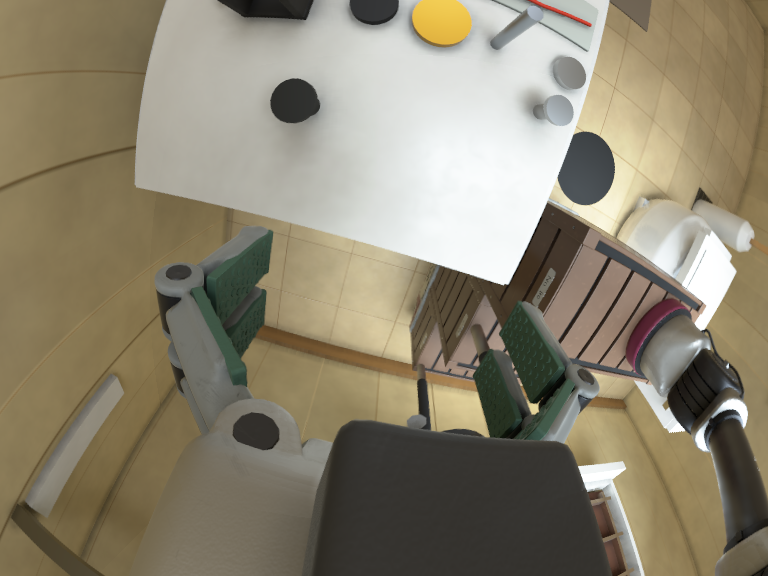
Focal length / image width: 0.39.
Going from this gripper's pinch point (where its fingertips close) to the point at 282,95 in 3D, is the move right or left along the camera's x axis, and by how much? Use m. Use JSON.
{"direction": "left", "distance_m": 0.102}

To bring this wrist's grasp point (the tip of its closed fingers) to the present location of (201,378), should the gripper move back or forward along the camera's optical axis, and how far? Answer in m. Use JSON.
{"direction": "back", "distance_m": 0.081}

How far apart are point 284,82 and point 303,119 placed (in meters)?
0.046

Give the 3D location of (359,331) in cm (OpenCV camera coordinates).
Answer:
(-12.8, 22.7, 153.9)

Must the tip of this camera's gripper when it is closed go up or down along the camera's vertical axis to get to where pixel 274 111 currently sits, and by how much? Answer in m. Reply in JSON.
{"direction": "up", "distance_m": 0.189}

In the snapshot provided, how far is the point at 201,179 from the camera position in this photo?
34.6 centimetres

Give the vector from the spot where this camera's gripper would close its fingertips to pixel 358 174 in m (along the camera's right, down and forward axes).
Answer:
(-0.032, -0.149, 0.208)

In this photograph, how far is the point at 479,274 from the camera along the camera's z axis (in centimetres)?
40.2

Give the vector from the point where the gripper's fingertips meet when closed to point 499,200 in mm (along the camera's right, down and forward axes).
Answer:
(146, -123, 215)

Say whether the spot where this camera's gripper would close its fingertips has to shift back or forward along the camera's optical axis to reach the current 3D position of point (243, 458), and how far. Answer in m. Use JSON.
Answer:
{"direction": "back", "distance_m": 0.098}

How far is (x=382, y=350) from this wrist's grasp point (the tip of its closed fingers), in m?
1.497

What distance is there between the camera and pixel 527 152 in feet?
1.039

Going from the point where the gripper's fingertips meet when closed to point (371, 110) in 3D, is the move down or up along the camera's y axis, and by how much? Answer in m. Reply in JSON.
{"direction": "up", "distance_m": 0.218}

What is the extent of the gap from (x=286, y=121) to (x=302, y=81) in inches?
1.75

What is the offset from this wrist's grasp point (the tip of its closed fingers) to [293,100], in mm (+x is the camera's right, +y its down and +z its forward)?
(-90, -197, 110)

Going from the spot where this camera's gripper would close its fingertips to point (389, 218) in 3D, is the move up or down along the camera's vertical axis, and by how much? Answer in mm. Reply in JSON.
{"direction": "up", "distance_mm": 99}

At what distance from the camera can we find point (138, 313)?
74.5 cm

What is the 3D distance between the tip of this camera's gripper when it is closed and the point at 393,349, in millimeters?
1490

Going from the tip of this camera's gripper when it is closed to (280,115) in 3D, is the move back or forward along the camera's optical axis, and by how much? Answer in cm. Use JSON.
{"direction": "forward", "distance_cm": 11.7}

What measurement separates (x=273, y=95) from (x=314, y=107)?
4.6 cm
